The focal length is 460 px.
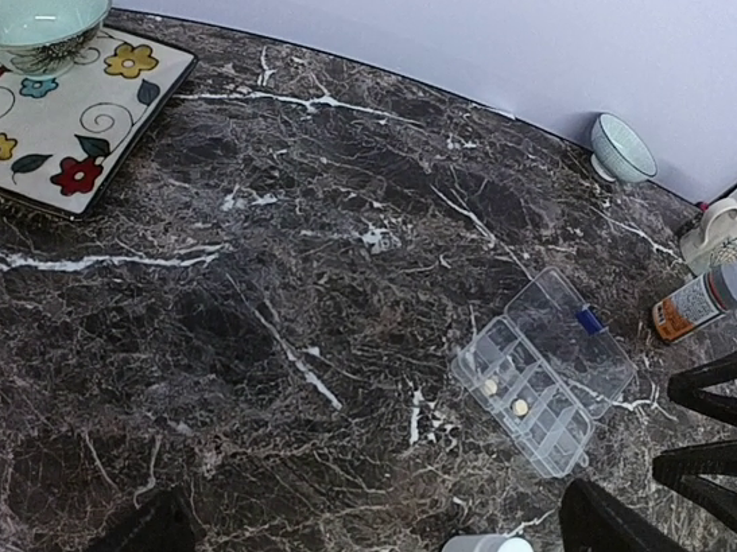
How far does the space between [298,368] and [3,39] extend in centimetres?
34.6

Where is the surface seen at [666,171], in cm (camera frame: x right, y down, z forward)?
(52.2, -18.2, 68.2)

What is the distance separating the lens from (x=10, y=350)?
0.718 feet

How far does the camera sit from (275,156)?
14.62 inches

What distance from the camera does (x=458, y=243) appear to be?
1.317ft

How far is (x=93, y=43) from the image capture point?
341mm

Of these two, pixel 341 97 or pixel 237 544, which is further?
pixel 341 97

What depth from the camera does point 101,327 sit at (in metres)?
0.25

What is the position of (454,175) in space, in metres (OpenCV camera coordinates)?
(0.086, -0.100, 0.447)

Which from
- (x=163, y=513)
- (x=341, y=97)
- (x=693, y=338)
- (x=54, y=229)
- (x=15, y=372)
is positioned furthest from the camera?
(x=693, y=338)

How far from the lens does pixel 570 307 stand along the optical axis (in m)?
0.42

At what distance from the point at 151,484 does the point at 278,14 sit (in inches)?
18.84

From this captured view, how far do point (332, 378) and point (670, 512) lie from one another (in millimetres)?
360

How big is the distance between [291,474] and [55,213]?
22.4 cm

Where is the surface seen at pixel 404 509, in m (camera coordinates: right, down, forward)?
(0.023, 0.148, 0.268)

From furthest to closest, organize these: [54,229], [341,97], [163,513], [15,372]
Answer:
[341,97] → [54,229] → [15,372] → [163,513]

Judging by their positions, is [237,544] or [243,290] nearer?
[237,544]

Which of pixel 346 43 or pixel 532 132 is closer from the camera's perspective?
pixel 346 43

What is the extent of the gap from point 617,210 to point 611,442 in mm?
330

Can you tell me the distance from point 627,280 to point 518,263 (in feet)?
0.58

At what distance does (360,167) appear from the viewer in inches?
15.79

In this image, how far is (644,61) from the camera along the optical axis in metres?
0.50

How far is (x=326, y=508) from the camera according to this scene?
251mm
